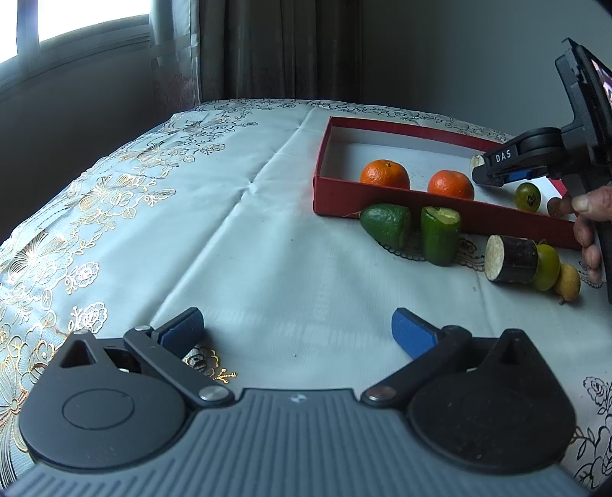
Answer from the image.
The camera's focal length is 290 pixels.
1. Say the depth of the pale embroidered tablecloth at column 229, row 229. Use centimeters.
21.8
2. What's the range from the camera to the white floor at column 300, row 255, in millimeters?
196
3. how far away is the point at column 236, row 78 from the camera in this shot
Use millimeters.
652
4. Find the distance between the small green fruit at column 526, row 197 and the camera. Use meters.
0.227
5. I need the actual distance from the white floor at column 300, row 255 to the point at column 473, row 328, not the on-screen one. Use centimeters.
12.5
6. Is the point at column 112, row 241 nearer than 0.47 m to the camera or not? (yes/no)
yes
